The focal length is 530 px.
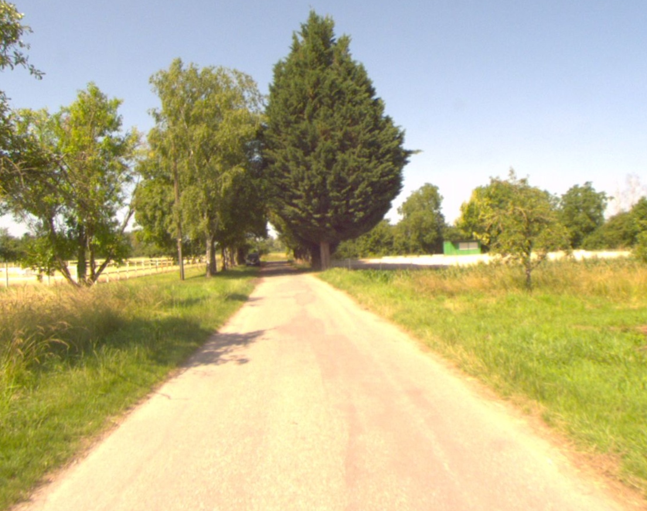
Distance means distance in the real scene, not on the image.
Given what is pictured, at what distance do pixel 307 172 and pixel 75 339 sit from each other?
26.0 meters

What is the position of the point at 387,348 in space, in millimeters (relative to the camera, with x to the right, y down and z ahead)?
(1098, 1597, 9163)

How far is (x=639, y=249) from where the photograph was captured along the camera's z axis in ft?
55.4

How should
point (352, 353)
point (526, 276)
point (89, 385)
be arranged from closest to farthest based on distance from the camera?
point (89, 385) < point (352, 353) < point (526, 276)

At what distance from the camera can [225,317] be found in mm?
13886

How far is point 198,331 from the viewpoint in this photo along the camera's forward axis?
1109 cm

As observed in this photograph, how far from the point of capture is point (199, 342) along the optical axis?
10018mm

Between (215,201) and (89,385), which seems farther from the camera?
(215,201)

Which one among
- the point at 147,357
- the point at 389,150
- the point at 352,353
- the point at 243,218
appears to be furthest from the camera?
the point at 243,218

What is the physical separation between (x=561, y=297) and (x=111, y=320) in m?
11.6

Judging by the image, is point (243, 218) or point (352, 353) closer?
point (352, 353)

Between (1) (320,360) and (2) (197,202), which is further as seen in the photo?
(2) (197,202)

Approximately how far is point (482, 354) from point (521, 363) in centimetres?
55

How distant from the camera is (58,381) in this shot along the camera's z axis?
22.8 ft

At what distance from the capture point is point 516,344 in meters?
8.14

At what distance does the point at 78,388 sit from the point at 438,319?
25.8 ft

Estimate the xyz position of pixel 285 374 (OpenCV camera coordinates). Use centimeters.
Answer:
(-54, 166, 745)

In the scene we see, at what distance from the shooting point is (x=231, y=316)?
14298 mm

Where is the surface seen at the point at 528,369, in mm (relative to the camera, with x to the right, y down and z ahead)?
(2658, 1472, 6914)

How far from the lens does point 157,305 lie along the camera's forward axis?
46.2ft

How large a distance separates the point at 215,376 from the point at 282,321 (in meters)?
5.72

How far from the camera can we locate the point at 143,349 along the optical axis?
8.82 metres

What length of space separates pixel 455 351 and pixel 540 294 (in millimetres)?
8230
